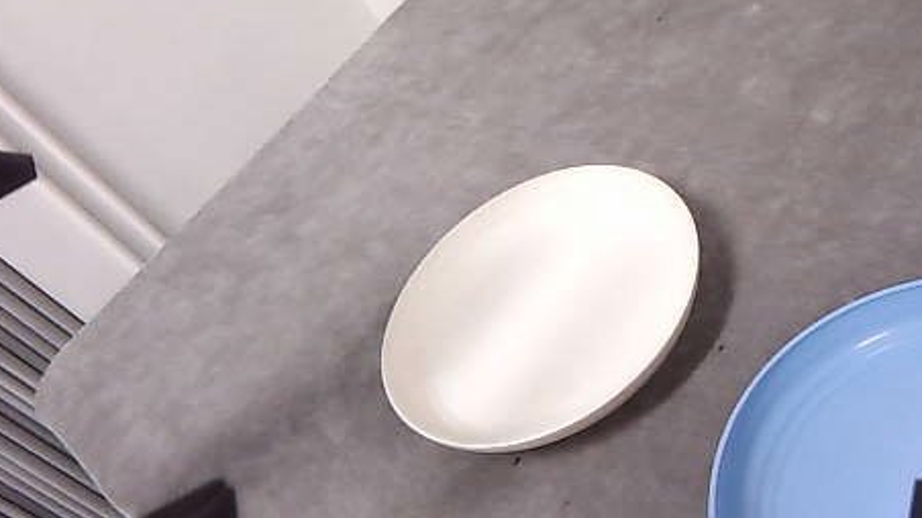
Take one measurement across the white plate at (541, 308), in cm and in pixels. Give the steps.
Actual size: about 19.6 cm
Edges: (403, 420), (683, 202)
Size in pixels = sqrt((683 - 403)^2 + (420 - 202)^2) = 355 px
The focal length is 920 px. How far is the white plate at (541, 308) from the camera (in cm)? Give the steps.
Depth = focal length * actual size / size in pixels = 920 * 19.6 / 355 = 50.8 cm
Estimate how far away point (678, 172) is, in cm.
56.9
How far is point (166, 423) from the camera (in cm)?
64.0
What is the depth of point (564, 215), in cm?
57.3
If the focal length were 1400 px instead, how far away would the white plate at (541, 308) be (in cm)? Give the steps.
Depth = focal length * actual size / size in pixels = 1400 * 19.6 / 355 = 77.3 cm
